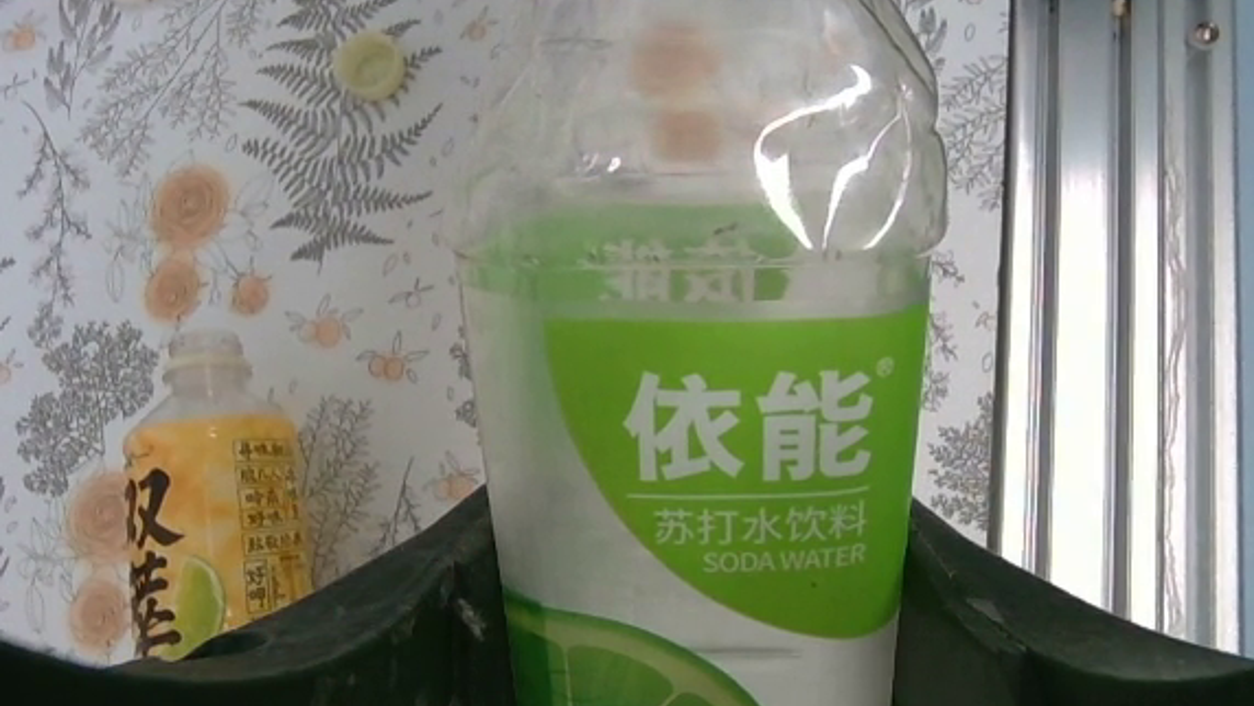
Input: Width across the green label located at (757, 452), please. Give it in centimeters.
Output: 3.6 centimeters wide.
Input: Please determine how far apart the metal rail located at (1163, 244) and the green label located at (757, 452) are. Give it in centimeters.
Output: Close to 32.4 centimeters.
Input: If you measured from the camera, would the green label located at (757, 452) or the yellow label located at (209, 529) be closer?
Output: Should be the green label.
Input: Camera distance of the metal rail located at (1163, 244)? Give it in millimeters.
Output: About 348 millimeters.
